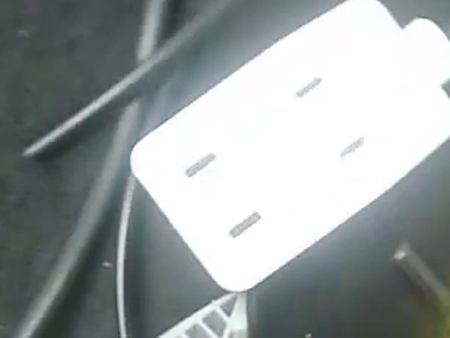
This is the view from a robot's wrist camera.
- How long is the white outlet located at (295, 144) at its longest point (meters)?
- 0.058 meters, roughly.
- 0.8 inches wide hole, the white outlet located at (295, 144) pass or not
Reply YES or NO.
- NO
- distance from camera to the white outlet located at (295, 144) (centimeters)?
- The camera is 11.1 centimeters from the white outlet located at (295, 144).
